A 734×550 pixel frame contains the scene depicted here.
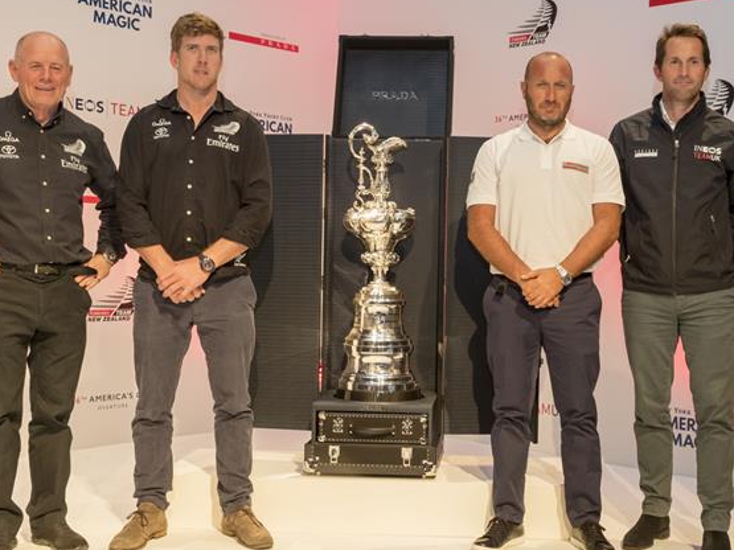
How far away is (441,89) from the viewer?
4851 millimetres

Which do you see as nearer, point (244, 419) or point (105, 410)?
point (244, 419)

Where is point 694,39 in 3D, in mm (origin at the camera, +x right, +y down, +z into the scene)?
(1194, -860, 3350)

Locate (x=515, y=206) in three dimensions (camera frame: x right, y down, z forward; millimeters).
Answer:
(552, -254, 3445)

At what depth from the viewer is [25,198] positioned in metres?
3.28

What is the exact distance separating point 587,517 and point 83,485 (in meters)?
2.40

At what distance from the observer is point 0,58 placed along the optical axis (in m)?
5.05

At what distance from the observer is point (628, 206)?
3521mm

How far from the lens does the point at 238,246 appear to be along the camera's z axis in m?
3.41

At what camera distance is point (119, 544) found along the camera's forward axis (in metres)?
3.36

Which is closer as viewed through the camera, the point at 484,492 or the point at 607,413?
the point at 484,492

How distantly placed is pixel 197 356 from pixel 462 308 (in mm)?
2298

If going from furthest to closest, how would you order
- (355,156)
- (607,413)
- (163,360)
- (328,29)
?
1. (328,29)
2. (607,413)
3. (355,156)
4. (163,360)

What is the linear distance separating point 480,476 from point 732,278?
1295 millimetres

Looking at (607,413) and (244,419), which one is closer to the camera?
(244,419)

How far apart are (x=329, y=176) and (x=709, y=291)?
178 cm

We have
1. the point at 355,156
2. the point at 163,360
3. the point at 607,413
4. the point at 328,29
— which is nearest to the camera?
the point at 163,360

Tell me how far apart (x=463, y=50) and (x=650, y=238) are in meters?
2.84

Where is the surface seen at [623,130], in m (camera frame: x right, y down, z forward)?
(0.99, -0.56, 3.56)

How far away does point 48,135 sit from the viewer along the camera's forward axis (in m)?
3.37

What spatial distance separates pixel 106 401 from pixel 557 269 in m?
3.21

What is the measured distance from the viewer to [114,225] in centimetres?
358

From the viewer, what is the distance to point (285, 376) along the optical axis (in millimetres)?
4289
